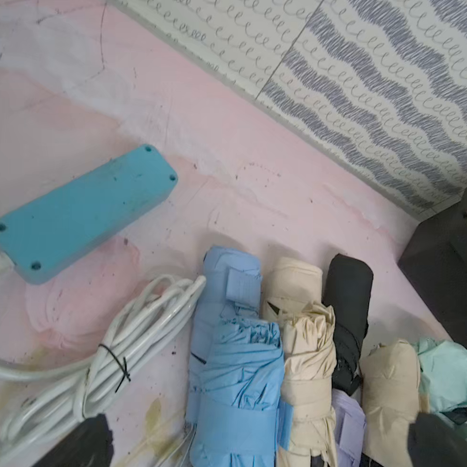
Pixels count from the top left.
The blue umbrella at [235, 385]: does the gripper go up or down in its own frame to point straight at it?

Down

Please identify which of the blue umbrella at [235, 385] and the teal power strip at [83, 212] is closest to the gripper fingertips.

The blue umbrella

